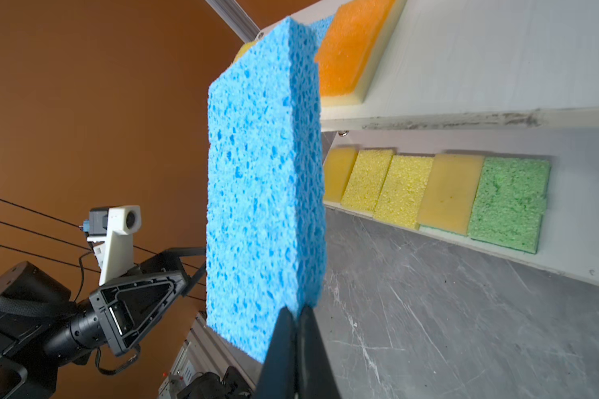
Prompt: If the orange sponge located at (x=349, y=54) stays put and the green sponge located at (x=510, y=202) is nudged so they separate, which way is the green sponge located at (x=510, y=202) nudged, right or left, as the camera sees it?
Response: Right

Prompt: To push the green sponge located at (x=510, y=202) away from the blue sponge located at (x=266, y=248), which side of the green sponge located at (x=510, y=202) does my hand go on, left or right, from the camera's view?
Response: Left

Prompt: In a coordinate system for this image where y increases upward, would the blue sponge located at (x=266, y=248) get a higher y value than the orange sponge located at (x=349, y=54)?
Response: No

